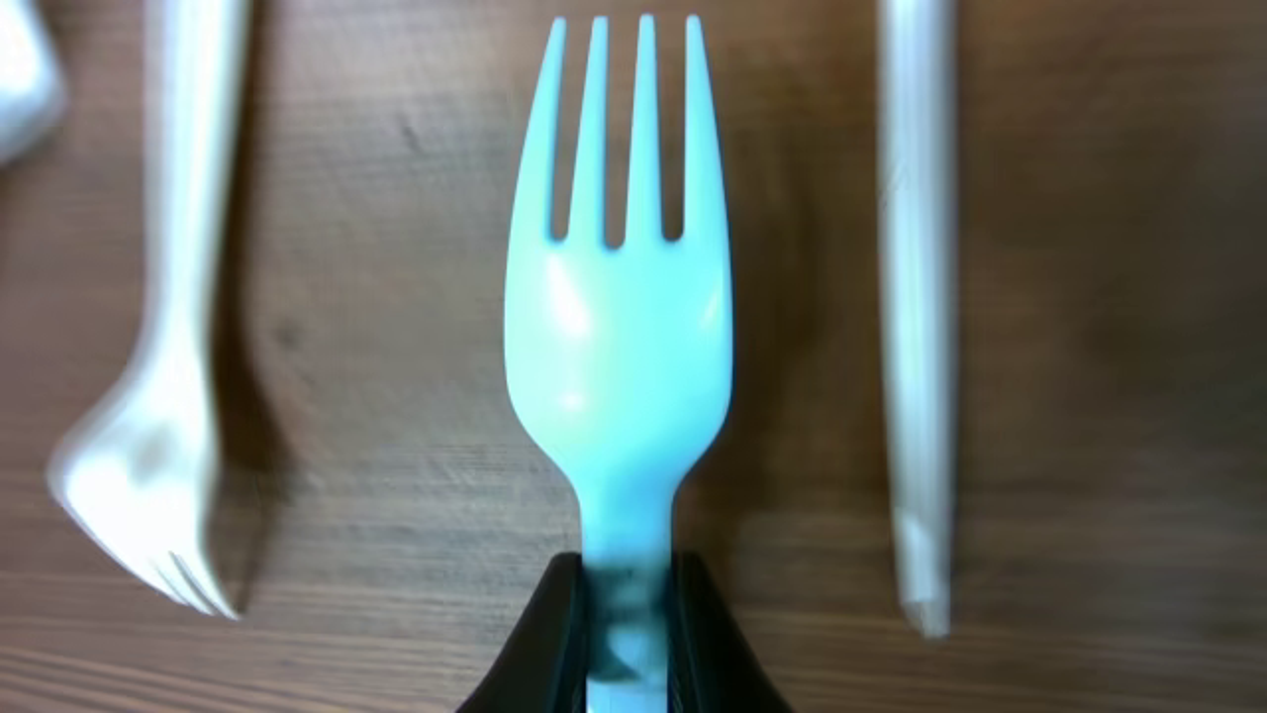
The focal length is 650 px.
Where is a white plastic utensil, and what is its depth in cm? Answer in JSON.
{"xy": [618, 313], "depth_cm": 7.7}
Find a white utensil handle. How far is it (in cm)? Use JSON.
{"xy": [925, 355], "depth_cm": 9.4}
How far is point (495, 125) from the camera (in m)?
0.094
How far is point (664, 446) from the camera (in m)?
0.079
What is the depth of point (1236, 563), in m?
0.096
